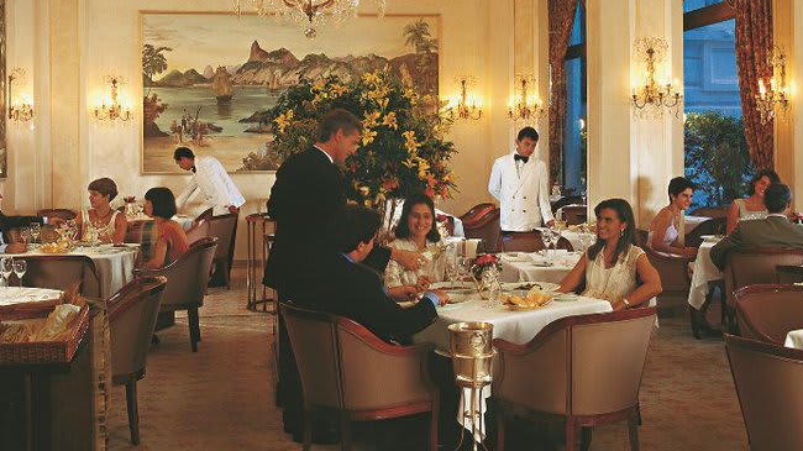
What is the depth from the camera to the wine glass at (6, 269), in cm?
602.7
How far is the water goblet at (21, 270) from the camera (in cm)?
593.9
